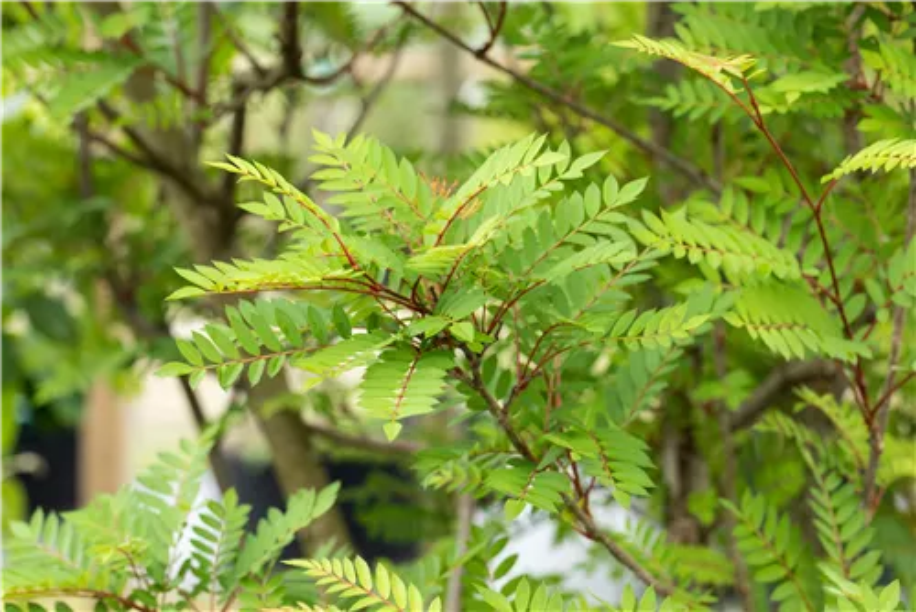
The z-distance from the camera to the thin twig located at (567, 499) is 100.3 cm.
